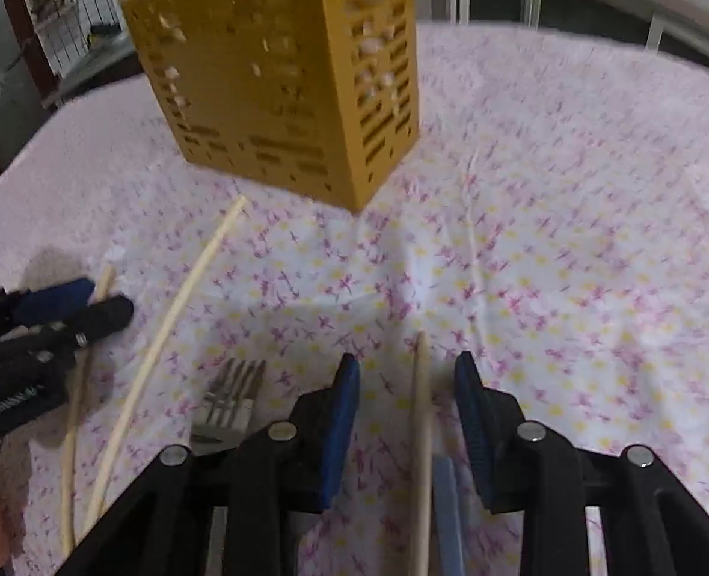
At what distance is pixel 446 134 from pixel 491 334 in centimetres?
13.3

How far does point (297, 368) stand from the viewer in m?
0.142

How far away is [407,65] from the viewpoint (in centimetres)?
16.1

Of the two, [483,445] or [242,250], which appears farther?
[242,250]

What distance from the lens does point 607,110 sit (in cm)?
20.2

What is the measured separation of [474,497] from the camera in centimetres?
10.4

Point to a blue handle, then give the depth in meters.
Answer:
[450, 531], 0.099 meters

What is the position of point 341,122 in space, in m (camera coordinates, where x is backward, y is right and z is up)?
(-0.140, -0.007, 0.067)

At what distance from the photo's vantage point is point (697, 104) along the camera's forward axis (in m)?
0.200

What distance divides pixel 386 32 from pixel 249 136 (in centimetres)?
8.9

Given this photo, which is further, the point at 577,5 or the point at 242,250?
the point at 577,5

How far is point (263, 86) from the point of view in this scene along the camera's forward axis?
145mm

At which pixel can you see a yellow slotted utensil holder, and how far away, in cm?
[283,80], 13.6 cm

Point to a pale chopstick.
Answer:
(73, 430)

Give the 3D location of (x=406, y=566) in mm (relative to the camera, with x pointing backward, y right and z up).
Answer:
(-95, 13, -92)

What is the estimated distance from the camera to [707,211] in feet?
0.457

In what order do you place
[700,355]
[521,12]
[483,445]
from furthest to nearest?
[521,12], [700,355], [483,445]

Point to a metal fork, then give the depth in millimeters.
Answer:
(232, 388), 141 millimeters

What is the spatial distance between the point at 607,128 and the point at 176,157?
31.2 cm

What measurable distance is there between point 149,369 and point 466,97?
25.8 cm

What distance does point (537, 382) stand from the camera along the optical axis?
120 millimetres
